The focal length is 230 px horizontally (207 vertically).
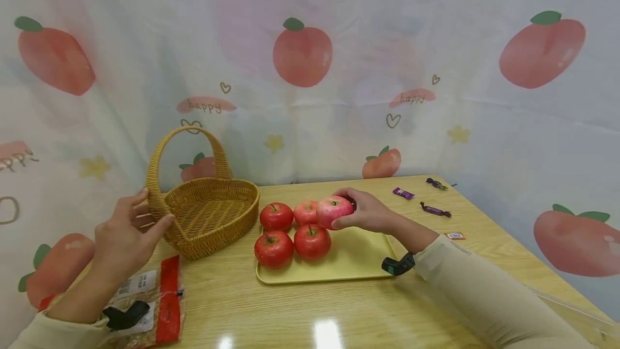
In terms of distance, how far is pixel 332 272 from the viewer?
1.559ft

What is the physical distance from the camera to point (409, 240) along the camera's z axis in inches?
15.49

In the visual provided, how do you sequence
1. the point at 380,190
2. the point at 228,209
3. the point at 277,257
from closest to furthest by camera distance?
the point at 277,257 → the point at 228,209 → the point at 380,190

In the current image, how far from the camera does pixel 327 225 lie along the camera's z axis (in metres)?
0.46

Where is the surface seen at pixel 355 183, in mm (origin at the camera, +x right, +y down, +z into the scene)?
(161, 38, 772)

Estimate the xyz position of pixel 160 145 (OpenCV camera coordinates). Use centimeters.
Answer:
(-26.5, -5.7, 40.4)

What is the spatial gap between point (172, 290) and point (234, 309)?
12.2 cm

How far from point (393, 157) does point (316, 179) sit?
278 millimetres

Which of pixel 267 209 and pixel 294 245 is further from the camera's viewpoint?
pixel 267 209

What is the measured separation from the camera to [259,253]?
0.45m

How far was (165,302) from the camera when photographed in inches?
15.42

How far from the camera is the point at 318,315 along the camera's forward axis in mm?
396

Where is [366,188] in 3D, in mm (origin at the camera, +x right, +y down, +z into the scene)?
(191, 54, 742)

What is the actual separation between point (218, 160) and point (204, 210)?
0.533 feet

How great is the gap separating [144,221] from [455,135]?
85.7 cm

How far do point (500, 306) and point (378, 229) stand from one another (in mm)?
192

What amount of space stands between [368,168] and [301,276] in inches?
18.09

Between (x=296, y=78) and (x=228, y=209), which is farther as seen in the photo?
(x=228, y=209)

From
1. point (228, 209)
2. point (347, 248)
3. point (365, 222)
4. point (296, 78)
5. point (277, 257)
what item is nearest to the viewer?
point (365, 222)

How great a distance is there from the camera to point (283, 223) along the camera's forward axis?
54.7cm

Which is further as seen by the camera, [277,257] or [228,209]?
[228,209]

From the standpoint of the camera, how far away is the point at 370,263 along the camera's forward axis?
1.619 ft

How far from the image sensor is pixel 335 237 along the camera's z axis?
543 millimetres
